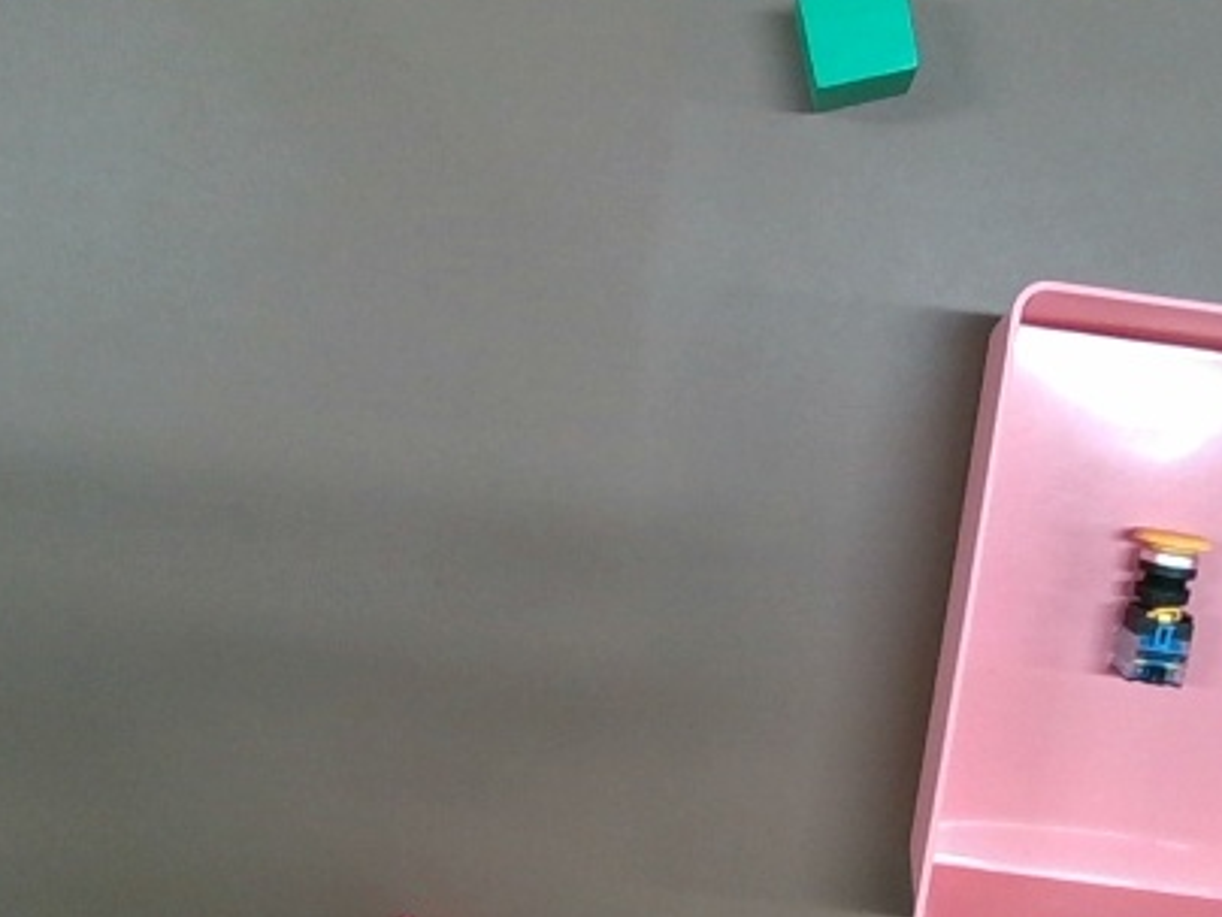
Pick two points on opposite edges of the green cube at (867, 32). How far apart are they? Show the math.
Physical size ~ 4.9 cm
Edge pixels: (804, 44), (911, 25)
Size in pixels = sqrt((911 - 804)**2 + (44 - 25)**2) = 109 px
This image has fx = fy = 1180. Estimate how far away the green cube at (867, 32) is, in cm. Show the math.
Depth = focal length * physical size / size in pixels = 1180 * 4.9 / 109 = 53.0 cm
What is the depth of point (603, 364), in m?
0.614
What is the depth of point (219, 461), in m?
0.628
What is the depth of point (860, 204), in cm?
59.6
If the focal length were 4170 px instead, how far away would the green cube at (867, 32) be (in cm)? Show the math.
Depth = focal length * physical size / size in pixels = 4170 * 4.9 / 109 = 187.5 cm
